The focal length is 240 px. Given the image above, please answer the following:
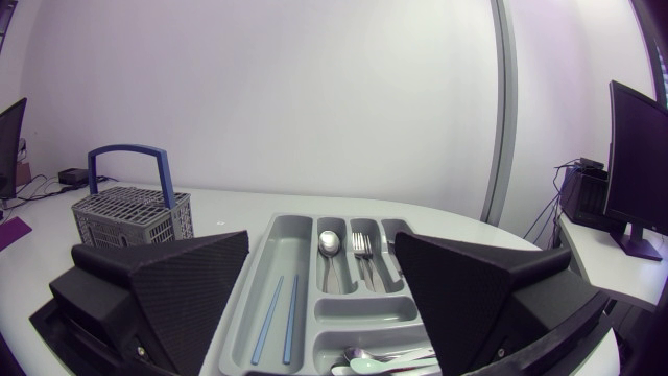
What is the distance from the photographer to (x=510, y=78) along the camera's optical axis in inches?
19.02

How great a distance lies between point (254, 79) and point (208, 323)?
792 mm

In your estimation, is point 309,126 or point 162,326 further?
point 309,126

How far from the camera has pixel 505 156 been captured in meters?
0.55

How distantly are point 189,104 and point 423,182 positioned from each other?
910mm

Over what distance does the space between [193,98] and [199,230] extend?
0.51 meters

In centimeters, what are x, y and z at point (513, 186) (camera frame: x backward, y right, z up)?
(-84.3, 87.0, -4.8)

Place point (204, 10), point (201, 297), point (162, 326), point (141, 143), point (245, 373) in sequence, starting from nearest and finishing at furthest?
point (162, 326)
point (201, 297)
point (245, 373)
point (204, 10)
point (141, 143)

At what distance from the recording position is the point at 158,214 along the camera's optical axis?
274mm

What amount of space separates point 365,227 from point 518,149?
87.7 cm

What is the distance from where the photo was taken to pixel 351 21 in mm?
686

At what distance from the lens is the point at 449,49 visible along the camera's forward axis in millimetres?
708

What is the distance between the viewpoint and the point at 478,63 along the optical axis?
71.6 centimetres

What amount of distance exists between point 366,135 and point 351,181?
0.17 meters

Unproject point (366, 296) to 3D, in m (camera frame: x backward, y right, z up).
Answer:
(-0.265, 0.053, -0.149)

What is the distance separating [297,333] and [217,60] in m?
0.83

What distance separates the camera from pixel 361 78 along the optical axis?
0.74 m

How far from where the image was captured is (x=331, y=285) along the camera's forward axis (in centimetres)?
34.6

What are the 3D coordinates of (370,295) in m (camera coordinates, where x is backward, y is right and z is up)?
(-0.268, 0.057, -0.149)

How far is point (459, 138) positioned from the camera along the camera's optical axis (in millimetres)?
791

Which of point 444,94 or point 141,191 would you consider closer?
point 141,191

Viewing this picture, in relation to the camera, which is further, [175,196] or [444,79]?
[444,79]

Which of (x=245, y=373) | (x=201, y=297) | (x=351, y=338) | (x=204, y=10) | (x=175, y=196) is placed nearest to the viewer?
(x=201, y=297)
